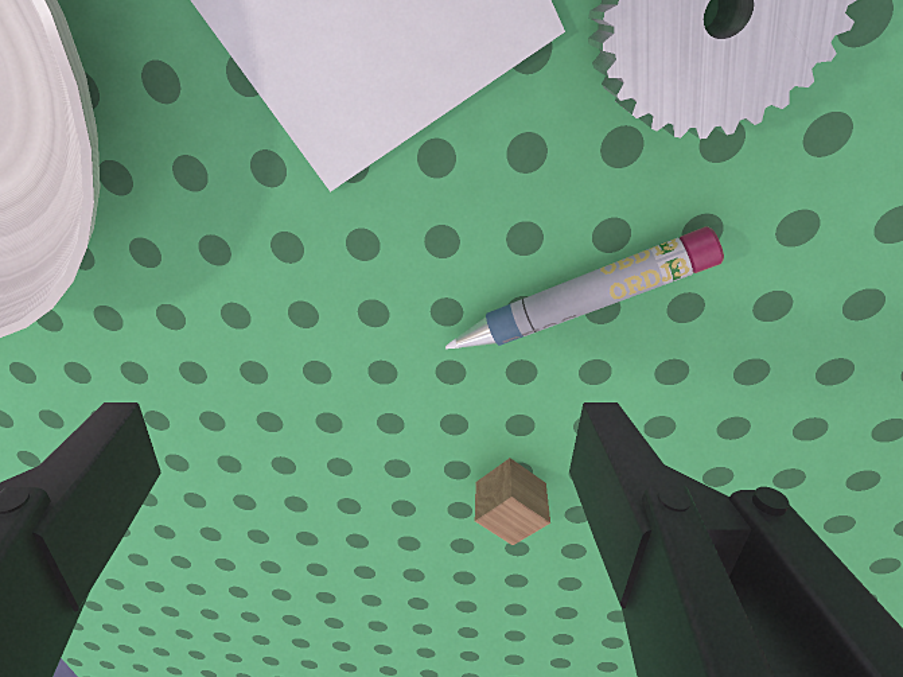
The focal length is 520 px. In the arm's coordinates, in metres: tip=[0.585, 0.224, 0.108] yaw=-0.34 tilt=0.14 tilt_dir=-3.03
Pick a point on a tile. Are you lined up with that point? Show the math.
Tile: pixel (370, 50)
Where the gripper would land: (416, 257)
Offset right in the picture ≈ -0.014 m
Offset up in the picture ≈ 0.066 m
Picture right, in the arm's axes = (cos(yaw), sin(yaw)) = (cos(-0.34), sin(-0.34)) = (0.943, -0.333)
Picture up, in the arm's axes = (-sin(yaw), cos(yaw)) = (0.333, 0.943)
Move = offset right × picture right + offset up × picture up = -0.014 × (0.943, -0.333) + 0.066 × (0.333, 0.943) = (0.009, 0.067) m
New position = tip + move = (0.585, 0.224) + (0.009, 0.067) = (0.594, 0.291) m
Length of the move = √(0.009² + 0.067²) = 0.068 m
Lined up (within 0.02 m)? 0.068 ≥ 0.02, so no
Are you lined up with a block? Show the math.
Block: pixel (512, 502)
Where the gripper would land: (416, 257)
Offset right in the picture ≈ 0.044 m
Offset up in the picture ≈ -0.099 m
Picture right, in the arm's axes = (cos(yaw), sin(yaw)) = (cos(-0.34), sin(-0.34)) = (0.943, -0.333)
Picture up, in the arm's axes = (-sin(yaw), cos(yaw)) = (0.333, 0.943)
Move = offset right × picture right + offset up × picture up = 0.044 × (0.943, -0.333) + (-0.099) × (0.333, 0.943) = (0.009, -0.108) m
New position = tip + move = (0.585, 0.224) + (0.009, -0.108) = (0.594, 0.116) m
Length of the move = √(0.009² + (-0.108)²) = 0.108 m
Lined up (within 0.02 m)? 0.108 ≥ 0.02, so no
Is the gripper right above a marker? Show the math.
Marker: pixel (596, 290)
Where the gripper would land: (416, 257)
Offset right in the picture ≈ 0.062 m
Offset up in the picture ≈ -0.002 m
Picture right, in the arm's axes = (cos(yaw), sin(yaw)) = (cos(-0.34), sin(-0.34)) = (0.943, -0.333)
Picture up, in the arm's axes = (-sin(yaw), cos(yaw)) = (0.333, 0.943)
Move = offset right × picture right + offset up × picture up = 0.062 × (0.943, -0.333) + (-0.002) × (0.333, 0.943) = (0.058, -0.023) m
New position = tip + move = (0.585, 0.224) + (0.058, -0.023) = (0.643, 0.201) m
Length of the move = √(0.058² + (-0.023)²) = 0.062 m
Lined up (within 0.02 m)? 0.062 ≥ 0.02, so no
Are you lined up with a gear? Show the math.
Gear: pixel (727, 66)
Where the gripper would land: (416, 257)
Offset right in the picture ≈ 0.078 m
Offset up in the picture ≈ 0.065 m
Picture right, in the arm's axes = (cos(yaw), sin(yaw)) = (cos(-0.34), sin(-0.34)) = (0.943, -0.333)
Picture up, in the arm's axes = (-sin(yaw), cos(yaw)) = (0.333, 0.943)
Move = offset right × picture right + offset up × picture up = 0.078 × (0.943, -0.333) + 0.065 × (0.333, 0.943) = (0.095, 0.035) m
New position = tip + move = (0.585, 0.224) + (0.095, 0.035) = (0.680, 0.259) m
Length of the move = √(0.095² + 0.035²) = 0.101 m
Lined up (within 0.02 m)? 0.101 ≥ 0.02, so no
